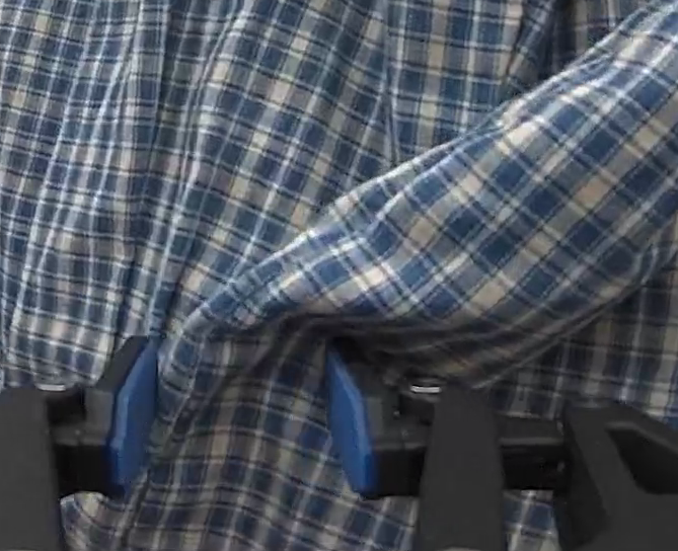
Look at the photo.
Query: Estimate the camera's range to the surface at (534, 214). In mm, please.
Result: Approximately 121 millimetres.
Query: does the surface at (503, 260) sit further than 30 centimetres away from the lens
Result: No.
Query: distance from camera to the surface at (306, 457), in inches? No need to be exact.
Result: Approximately 7 inches.
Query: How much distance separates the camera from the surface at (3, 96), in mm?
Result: Approximately 224 millimetres.
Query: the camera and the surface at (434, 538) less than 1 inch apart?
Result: No.
